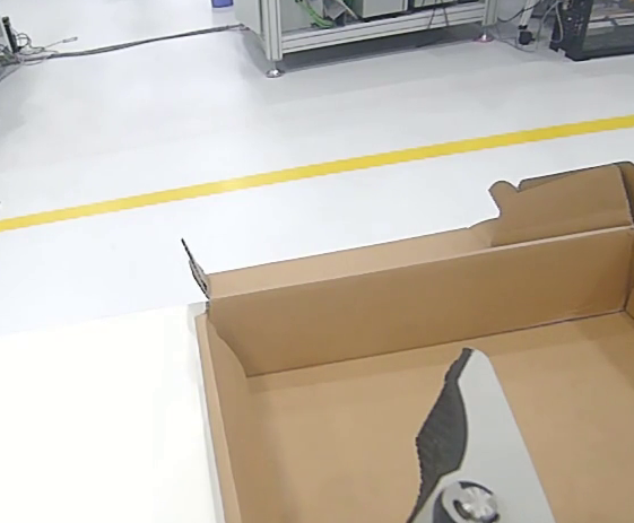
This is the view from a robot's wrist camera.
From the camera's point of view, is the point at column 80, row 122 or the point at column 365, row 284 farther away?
the point at column 80, row 122
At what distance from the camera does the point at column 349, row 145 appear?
2.40 m
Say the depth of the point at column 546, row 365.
0.42 m
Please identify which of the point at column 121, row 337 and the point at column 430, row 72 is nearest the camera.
the point at column 121, row 337
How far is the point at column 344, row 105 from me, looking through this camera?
2.70 m
